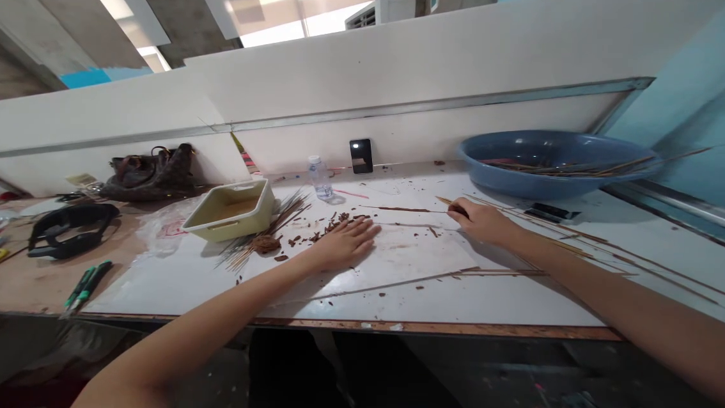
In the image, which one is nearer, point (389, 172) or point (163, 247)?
point (163, 247)

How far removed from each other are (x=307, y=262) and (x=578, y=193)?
70.2 cm

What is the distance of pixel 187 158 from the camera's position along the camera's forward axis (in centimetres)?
70.9

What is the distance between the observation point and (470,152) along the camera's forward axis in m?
0.761

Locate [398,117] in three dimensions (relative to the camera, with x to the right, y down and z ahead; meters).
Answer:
(0.116, -0.382, 0.662)

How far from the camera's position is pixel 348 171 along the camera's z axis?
32.26 inches

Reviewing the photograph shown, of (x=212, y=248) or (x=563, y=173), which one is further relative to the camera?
(x=563, y=173)

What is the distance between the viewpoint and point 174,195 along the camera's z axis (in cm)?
71.6

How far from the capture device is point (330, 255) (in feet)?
1.240

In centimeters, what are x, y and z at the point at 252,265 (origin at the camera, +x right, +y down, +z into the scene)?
(-24.9, 18.3, 42.5)

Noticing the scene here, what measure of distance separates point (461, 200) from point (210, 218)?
72.6 cm

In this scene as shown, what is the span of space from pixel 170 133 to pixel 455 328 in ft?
3.549

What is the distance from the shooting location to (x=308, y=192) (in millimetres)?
702

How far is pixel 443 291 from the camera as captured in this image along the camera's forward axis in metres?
0.359

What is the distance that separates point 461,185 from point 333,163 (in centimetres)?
51.8

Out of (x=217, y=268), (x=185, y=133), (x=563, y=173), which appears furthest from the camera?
(x=185, y=133)

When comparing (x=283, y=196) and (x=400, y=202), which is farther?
(x=283, y=196)

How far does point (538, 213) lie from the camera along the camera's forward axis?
1.704ft

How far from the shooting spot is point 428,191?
64.8 centimetres

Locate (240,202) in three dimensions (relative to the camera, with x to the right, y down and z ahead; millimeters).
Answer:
(-418, -7, 636)

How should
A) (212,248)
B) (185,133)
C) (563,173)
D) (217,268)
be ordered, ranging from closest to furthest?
(217,268)
(212,248)
(563,173)
(185,133)

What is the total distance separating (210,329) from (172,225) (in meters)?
0.531

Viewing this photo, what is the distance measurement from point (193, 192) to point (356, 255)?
84.1 centimetres
